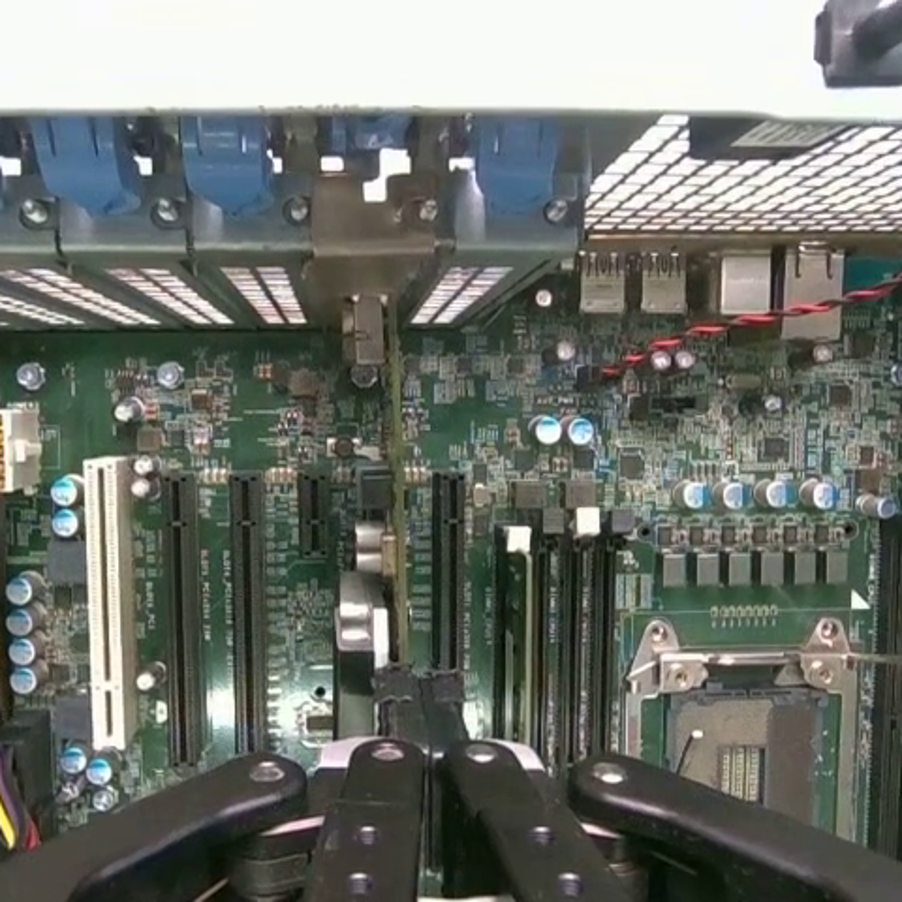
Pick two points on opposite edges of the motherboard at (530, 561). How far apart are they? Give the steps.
Actual size ≈ 27.6 cm
Edges: (11, 572), (879, 554)
Size in the image = sqrt((879 - 11)^2 + (572 - 554)^2) = 868 px
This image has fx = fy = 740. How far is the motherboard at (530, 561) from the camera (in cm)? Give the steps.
Depth = focal length * actual size / size in the image = 740 * 27.6 / 868 = 23.5 cm
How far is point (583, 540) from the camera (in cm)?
22.1
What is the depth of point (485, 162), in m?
0.107
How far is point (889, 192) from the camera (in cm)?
15.9
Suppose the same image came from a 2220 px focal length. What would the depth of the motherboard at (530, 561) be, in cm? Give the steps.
Depth = focal length * actual size / size in the image = 2220 * 27.6 / 868 = 70.6 cm
